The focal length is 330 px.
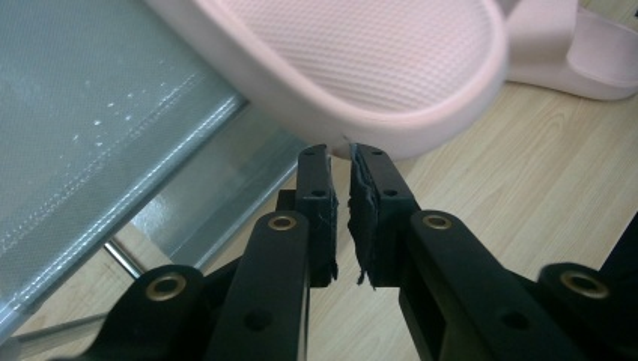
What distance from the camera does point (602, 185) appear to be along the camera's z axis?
0.34 meters

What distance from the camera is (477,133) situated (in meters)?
0.35

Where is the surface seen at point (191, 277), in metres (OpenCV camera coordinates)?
(-0.025, 0.019, 0.065)

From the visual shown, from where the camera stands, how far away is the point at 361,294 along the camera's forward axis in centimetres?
29.9

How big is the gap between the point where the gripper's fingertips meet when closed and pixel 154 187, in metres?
0.07

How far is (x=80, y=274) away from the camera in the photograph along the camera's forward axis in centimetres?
28.7

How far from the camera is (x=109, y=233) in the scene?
11.8 cm

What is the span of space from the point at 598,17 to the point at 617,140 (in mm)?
136

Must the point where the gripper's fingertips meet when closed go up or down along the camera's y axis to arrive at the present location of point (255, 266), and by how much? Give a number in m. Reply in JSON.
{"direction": "down", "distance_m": 0.022}

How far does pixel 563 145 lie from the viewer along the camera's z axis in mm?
350

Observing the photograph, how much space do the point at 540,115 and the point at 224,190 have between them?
1.135ft

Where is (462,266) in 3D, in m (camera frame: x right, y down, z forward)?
(0.028, 0.017, 0.063)

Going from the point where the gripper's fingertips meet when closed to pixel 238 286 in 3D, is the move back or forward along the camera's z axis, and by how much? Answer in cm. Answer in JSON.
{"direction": "back", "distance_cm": 4.8}

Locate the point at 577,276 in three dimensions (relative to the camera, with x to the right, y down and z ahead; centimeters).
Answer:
(5.1, 1.9, 6.4)

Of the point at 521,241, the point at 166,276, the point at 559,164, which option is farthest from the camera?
the point at 559,164

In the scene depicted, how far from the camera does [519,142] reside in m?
0.35

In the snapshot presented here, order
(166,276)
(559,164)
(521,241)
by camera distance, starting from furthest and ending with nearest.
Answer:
(559,164), (521,241), (166,276)

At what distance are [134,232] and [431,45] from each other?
0.944 ft

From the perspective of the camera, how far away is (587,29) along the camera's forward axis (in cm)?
34.9

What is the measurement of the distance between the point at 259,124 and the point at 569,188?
0.33 m

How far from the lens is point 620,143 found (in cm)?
35.5

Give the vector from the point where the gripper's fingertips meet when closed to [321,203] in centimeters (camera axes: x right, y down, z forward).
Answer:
(-0.4, 1.1, -2.1)

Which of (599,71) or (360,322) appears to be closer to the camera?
(360,322)

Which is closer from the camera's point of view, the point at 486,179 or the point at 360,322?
the point at 360,322

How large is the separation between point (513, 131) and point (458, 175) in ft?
0.28

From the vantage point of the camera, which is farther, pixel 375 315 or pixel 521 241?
pixel 521 241

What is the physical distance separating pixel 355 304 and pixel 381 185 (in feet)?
0.77
